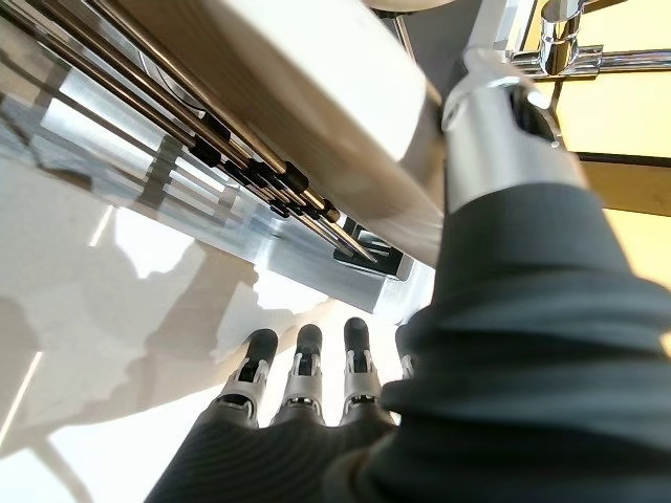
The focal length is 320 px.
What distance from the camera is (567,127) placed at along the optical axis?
0.44m

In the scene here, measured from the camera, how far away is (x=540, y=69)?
43.5cm

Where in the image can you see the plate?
(314,73)

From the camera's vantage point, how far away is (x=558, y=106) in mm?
454

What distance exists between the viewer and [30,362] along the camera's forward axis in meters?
0.10

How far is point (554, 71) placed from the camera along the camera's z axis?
426 mm
